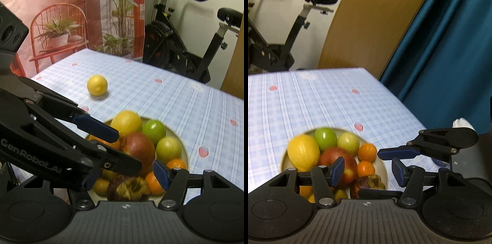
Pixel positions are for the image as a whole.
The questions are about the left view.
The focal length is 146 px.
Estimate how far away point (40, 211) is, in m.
0.04
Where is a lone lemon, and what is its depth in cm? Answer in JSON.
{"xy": [97, 85], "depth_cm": 32.4}
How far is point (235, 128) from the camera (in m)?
0.26
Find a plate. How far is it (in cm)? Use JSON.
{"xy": [184, 152], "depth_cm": 21.9}
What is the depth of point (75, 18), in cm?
70.9
